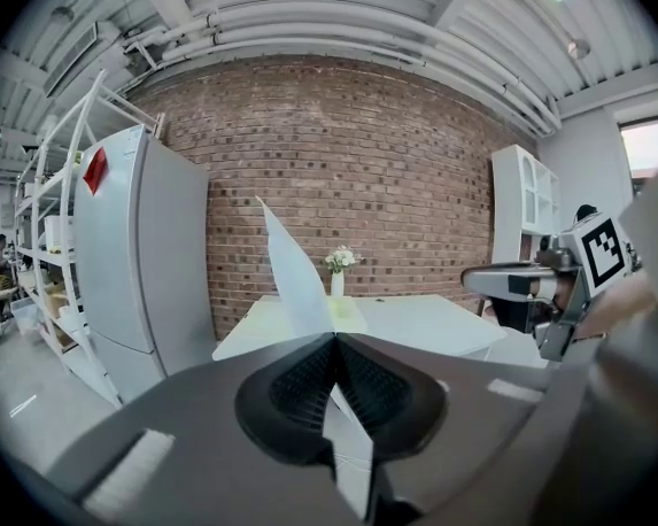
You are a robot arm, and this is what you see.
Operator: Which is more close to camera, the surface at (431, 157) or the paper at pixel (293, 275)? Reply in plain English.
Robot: The paper at pixel (293, 275) is in front.
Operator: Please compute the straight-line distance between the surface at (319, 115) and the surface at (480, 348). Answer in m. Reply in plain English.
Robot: Just about 1.595 meters.
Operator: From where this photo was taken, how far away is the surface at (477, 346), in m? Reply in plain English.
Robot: That's 0.571 meters.
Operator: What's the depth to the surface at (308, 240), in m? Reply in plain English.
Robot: Approximately 1.043 meters.
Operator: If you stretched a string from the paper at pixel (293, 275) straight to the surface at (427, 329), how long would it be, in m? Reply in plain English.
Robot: I get 0.824 meters.
